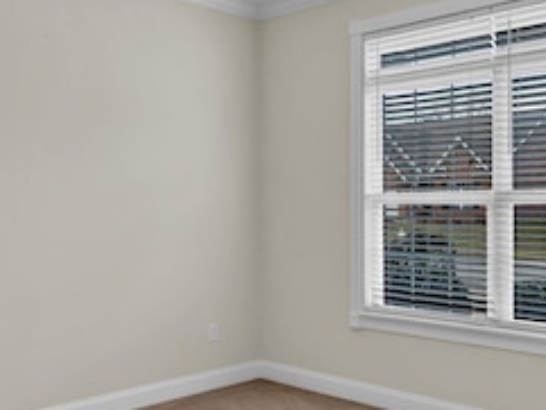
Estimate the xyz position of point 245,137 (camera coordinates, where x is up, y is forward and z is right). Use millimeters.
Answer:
(479, 5167, -180)

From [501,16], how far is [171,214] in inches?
91.9

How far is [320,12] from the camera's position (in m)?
4.83

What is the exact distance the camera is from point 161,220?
4.68 meters

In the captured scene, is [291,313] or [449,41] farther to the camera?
[291,313]

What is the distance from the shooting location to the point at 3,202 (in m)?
3.97

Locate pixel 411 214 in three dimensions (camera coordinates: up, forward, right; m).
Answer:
(-0.06, 4.42, 0.86)

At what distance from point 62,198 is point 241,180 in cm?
136

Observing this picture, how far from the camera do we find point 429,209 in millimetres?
4307

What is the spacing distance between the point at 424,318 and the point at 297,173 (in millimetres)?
1374

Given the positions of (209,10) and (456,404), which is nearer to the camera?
(456,404)

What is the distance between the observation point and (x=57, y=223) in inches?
165

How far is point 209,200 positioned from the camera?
195 inches

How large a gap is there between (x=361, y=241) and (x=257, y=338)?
3.93ft

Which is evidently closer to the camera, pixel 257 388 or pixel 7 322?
pixel 7 322

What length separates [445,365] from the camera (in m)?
4.08

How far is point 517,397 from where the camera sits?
147 inches

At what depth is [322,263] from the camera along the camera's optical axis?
4.80 meters

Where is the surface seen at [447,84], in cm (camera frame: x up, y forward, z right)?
(70, 418, 102)

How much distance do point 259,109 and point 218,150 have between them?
0.47m

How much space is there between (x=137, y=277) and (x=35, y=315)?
675mm
